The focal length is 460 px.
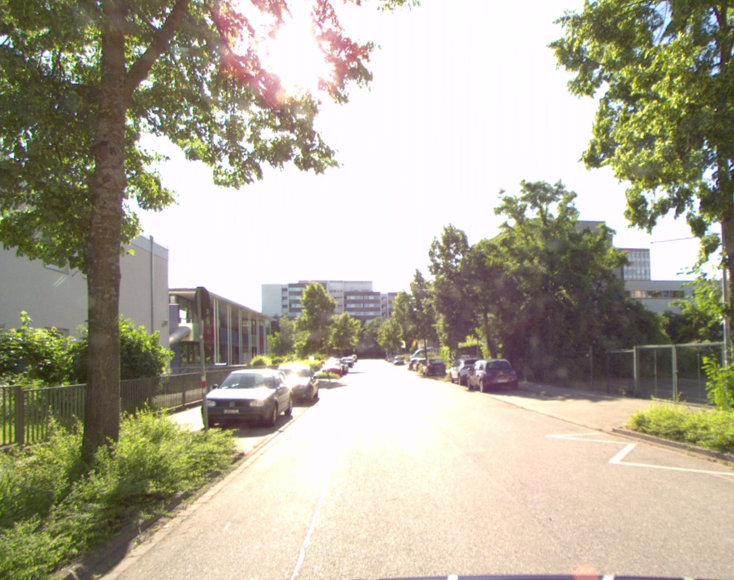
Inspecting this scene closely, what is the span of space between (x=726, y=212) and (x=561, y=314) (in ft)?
69.3

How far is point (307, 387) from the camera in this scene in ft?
59.4

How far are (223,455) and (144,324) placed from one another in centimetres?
1973

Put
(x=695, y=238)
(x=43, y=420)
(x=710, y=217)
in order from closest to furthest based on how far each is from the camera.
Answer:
1. (x=710, y=217)
2. (x=695, y=238)
3. (x=43, y=420)

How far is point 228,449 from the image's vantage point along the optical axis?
815cm

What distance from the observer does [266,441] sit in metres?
10.7

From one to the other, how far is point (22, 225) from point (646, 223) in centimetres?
998

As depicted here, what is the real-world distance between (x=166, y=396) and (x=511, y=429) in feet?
36.1

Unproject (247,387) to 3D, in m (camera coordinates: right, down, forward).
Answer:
(-3.44, 3.00, 14.75)

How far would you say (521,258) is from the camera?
25.8 m

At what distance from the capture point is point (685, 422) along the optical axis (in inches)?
302

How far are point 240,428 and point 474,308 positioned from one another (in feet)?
62.3

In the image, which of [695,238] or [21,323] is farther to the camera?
[21,323]

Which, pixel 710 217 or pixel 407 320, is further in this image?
pixel 407 320

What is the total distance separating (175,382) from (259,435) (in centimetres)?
574

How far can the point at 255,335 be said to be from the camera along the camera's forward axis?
188 ft

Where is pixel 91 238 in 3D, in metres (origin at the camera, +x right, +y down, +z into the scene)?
(-3.01, -0.54, 6.08)

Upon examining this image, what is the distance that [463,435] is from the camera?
390 inches

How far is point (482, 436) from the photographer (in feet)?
31.5

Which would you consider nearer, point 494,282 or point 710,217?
point 710,217

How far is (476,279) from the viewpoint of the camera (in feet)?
91.9

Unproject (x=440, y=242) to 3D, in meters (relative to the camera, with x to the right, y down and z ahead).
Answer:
(5.18, -3.11, 30.45)

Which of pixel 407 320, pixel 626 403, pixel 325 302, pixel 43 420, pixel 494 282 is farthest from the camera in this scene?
pixel 407 320
